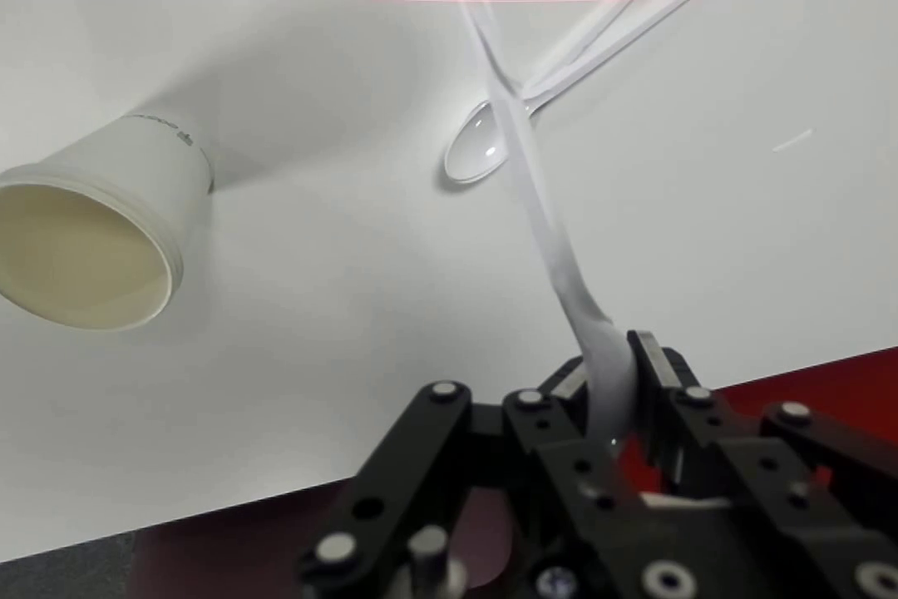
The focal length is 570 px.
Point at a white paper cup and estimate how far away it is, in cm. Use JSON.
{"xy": [90, 192], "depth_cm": 22.5}
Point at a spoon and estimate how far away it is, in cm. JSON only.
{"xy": [474, 155], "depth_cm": 31.3}
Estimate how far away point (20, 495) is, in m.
0.493
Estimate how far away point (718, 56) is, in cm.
31.0
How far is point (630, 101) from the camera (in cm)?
32.2
